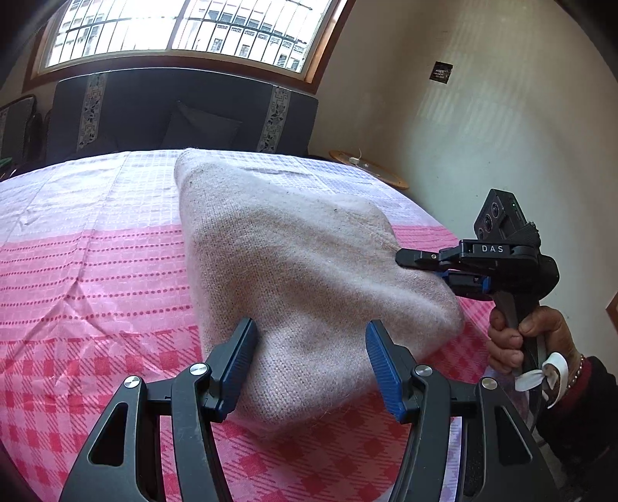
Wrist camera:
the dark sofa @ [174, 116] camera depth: 81 centimeters
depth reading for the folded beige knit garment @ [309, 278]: 14 centimeters
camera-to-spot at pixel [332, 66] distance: 123 centimeters
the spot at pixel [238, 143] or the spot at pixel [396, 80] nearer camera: the spot at pixel [238, 143]
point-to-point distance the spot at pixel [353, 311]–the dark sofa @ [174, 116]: 116 centimeters
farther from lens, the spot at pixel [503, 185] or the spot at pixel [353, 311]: the spot at pixel [503, 185]
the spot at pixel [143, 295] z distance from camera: 15 centimeters
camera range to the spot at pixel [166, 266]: 18 centimeters
